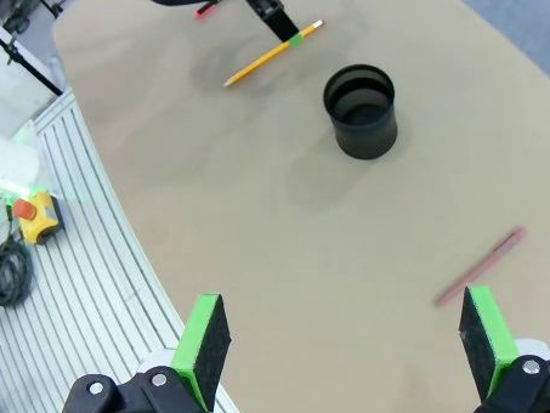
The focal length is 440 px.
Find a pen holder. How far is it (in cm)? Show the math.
Pixel: (359, 91)
Edge pixels: (356, 64), (363, 158)
Span in the image = √((363 − 356)² + (158 − 64)²) = 94 px
Physical span ≈ 11.6 cm
Distance = focal length × physical span / span in the image = 440 × 11.6 / 94 = 54.3 cm
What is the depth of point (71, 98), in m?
0.884
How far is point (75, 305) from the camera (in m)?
0.716
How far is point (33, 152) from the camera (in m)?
0.818
